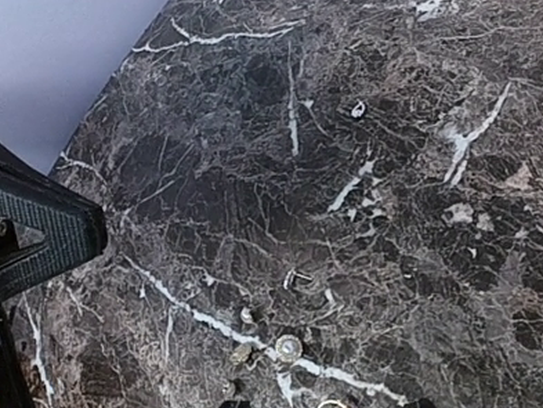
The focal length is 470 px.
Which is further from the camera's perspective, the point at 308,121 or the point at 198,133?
the point at 198,133

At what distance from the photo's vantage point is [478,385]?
0.19 metres

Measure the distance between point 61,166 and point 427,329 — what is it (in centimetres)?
49.1

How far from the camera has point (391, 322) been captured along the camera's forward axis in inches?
8.92

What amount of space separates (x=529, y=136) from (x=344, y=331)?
14.1 centimetres

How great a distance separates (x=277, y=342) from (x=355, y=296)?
0.05 metres

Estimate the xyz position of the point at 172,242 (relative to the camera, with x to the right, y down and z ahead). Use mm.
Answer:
(-76, 30, 356)

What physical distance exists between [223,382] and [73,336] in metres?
0.19

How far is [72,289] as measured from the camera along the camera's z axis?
1.377 ft

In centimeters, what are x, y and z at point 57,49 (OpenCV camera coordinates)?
(-28.7, -19.9, 56.2)

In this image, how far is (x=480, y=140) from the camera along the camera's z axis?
23.6 centimetres

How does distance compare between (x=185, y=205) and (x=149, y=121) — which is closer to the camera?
(x=185, y=205)

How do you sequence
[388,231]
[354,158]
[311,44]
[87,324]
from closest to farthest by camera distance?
[388,231] < [354,158] < [311,44] < [87,324]

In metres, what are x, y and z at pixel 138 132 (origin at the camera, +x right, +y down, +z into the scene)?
(-0.134, -0.071, 0.462)

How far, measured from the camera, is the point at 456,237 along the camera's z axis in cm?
22.4

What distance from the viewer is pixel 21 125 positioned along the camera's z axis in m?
0.57

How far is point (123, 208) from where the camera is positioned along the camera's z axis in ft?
1.37

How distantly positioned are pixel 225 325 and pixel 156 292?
0.08 m

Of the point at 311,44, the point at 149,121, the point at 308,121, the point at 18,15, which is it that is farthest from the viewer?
the point at 18,15

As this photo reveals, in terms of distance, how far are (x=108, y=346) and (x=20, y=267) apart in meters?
0.24

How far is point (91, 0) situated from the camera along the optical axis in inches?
22.23

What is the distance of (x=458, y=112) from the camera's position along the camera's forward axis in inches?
9.91

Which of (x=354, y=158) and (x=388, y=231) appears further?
(x=354, y=158)
